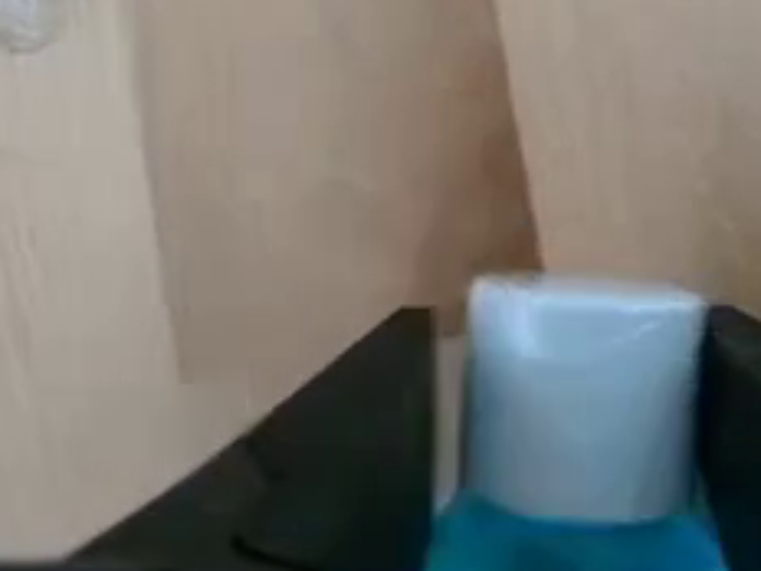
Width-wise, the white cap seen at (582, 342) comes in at 1.8 cm.
